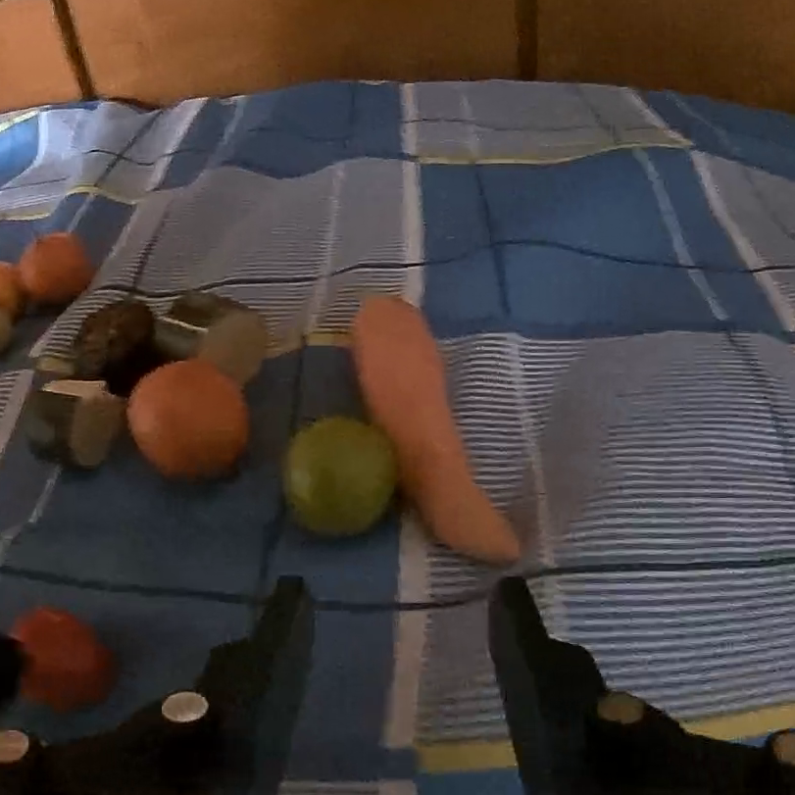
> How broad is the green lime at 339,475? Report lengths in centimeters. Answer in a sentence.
The estimated width of the green lime at 339,475 is 3.1 cm.
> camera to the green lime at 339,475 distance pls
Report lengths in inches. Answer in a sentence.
From the lens, the green lime at 339,475 is about 6.4 in away.
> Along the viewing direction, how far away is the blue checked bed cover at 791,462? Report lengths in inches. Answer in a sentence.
The camera is separated from the blue checked bed cover at 791,462 by 6.9 in.
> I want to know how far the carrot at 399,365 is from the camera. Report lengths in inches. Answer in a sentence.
The estimated depth of the carrot at 399,365 from the camera is 7.5 in.
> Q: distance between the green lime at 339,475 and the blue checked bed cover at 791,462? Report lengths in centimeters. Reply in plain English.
Straight-line distance, the green lime at 339,475 to the blue checked bed cover at 791,462: 15.1 cm.
